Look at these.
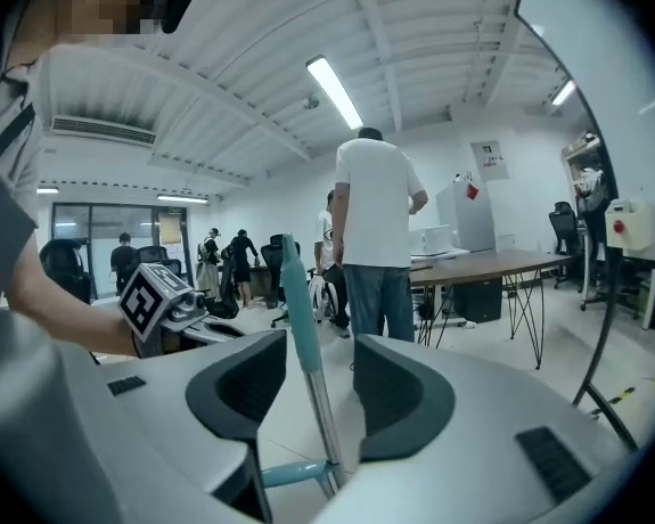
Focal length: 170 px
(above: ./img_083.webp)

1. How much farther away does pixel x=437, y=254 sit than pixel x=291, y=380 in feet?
About 0.7 feet.
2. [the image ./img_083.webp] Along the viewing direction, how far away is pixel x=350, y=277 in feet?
About 2.9 feet.
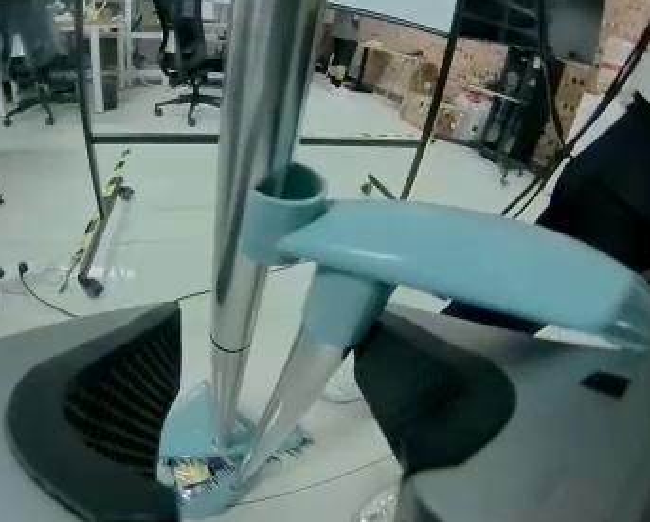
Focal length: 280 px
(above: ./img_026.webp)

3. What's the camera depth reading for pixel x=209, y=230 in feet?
About 3.4 feet.
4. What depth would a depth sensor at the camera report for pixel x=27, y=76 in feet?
About 3.3 feet.
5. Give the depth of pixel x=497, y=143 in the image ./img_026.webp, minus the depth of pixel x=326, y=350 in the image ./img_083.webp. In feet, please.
3.0 feet.
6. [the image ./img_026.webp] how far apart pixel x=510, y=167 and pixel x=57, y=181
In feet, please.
About 11.1 feet.
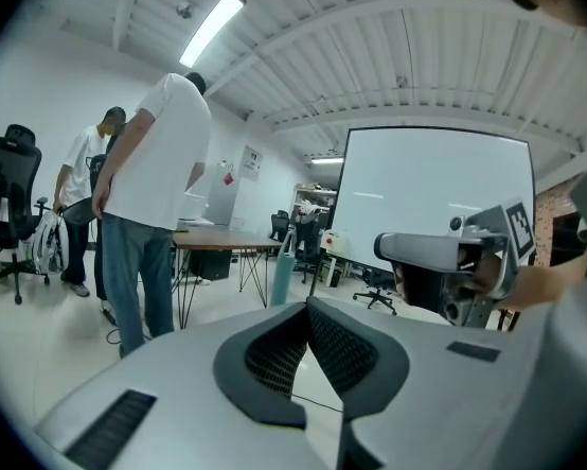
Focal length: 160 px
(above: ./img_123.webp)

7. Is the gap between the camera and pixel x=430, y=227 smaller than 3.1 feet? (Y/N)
Y.
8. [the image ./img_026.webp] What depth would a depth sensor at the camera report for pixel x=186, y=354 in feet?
About 2.3 feet.
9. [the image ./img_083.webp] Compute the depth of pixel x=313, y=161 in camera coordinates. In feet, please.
About 9.5 feet.
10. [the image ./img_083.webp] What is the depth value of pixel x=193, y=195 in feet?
About 11.2 feet.
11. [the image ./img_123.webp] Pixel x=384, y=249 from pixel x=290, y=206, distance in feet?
About 13.6 feet.
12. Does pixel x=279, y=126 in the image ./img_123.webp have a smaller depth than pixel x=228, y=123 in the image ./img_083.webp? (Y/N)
N.
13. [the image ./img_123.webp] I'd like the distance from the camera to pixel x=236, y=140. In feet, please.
About 8.6 feet.
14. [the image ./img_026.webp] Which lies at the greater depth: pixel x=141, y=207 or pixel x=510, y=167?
Pixel x=510, y=167.
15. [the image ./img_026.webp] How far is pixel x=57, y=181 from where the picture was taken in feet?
About 3.1 feet.
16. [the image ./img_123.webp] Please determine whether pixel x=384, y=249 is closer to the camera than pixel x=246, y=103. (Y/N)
Y.
